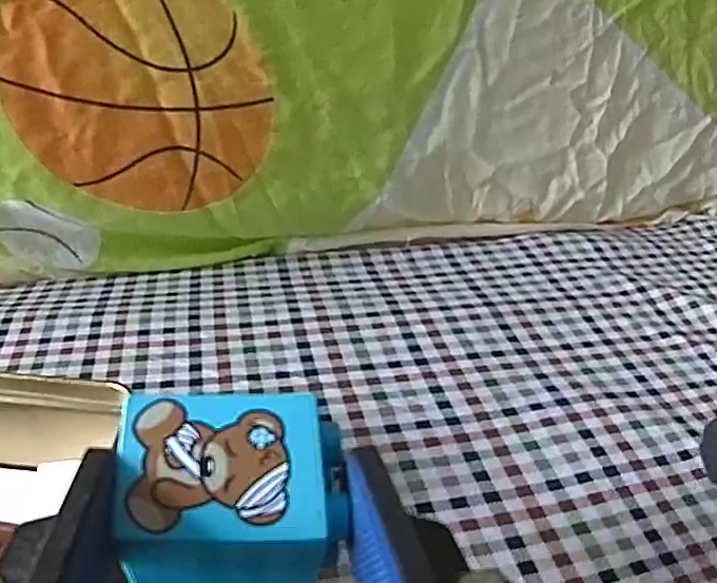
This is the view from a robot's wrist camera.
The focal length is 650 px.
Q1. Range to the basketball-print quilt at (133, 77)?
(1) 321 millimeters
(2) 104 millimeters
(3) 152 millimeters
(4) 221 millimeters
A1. (1)

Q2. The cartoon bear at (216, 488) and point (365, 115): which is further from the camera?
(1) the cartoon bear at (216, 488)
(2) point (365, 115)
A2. (2)

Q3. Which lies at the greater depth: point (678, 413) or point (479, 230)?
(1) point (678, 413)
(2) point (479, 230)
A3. (2)

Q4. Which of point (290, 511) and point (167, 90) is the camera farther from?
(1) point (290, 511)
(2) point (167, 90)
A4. (2)

